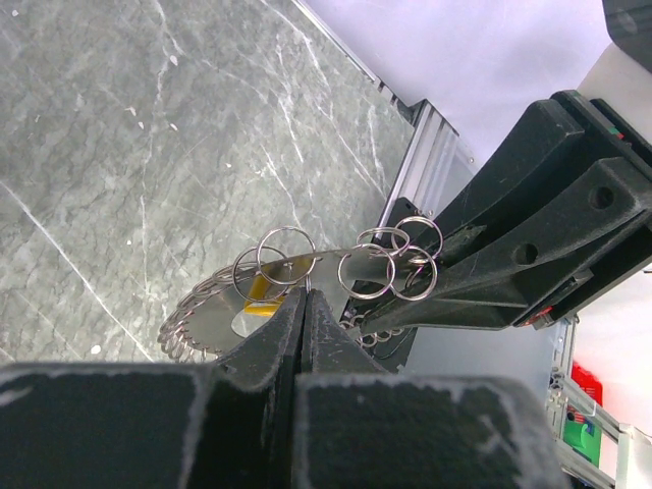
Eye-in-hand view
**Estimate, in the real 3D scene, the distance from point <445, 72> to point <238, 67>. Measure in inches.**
Approximately 12.7 in

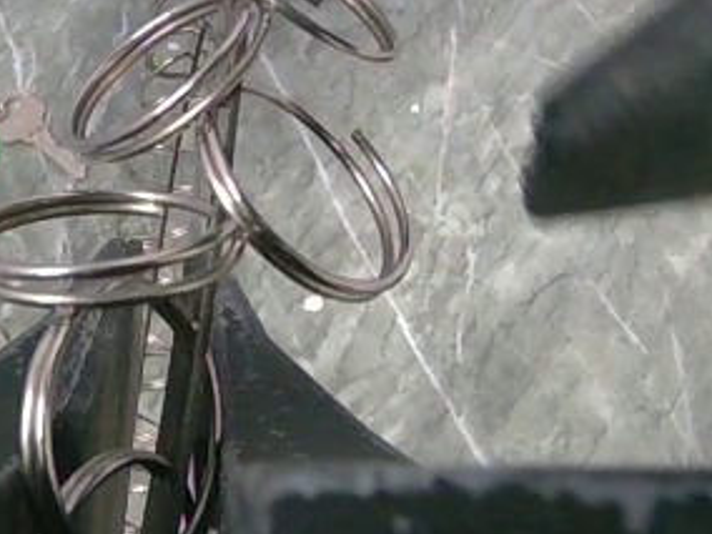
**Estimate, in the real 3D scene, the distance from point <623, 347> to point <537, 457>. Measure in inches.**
Approximately 2.2 in

